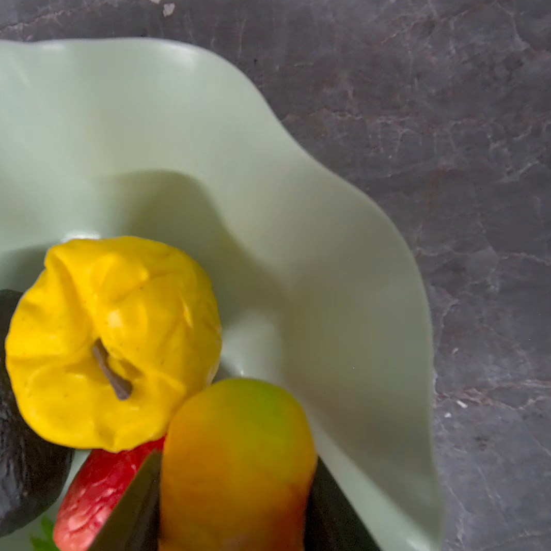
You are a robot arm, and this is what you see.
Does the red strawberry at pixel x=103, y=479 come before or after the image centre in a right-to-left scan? After.
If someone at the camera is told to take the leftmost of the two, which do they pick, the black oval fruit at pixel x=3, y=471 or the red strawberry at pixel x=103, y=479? The black oval fruit.
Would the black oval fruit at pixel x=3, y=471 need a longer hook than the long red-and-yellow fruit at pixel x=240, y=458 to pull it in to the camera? Yes.
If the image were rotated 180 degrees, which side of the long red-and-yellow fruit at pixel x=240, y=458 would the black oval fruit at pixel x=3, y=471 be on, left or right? Right.
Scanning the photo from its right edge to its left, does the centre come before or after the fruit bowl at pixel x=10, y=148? Before.
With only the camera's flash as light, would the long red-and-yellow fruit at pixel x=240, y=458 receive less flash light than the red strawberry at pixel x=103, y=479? No.
